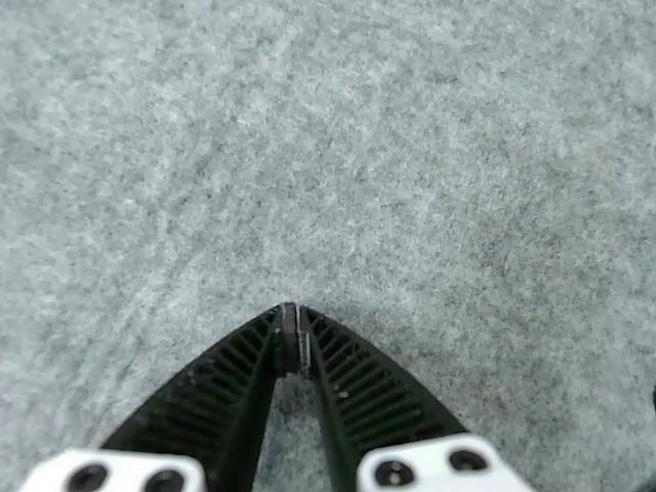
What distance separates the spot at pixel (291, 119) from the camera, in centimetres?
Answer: 13.9 centimetres
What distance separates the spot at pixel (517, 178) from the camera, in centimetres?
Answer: 14.4 centimetres
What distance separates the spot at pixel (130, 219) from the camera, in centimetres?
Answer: 13.1 centimetres
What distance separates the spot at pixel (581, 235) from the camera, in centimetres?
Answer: 14.3 centimetres
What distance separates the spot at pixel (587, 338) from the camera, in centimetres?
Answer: 13.9 centimetres
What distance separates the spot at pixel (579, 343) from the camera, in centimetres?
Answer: 13.8 centimetres
